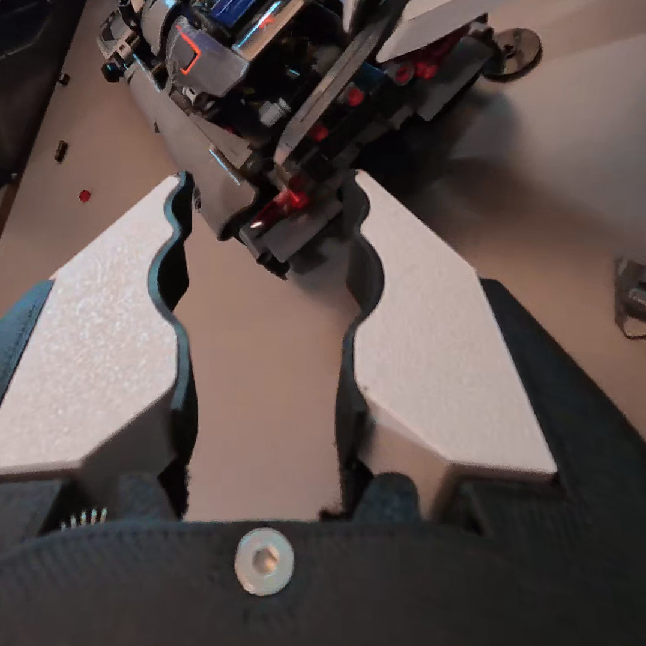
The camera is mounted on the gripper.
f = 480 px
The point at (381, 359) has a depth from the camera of 8 centimeters.
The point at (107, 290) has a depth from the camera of 9 centimeters.
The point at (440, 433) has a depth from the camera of 7 centimeters.
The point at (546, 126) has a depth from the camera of 18 centimeters.
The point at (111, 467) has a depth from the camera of 7 centimeters.
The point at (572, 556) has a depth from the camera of 6 centimeters.
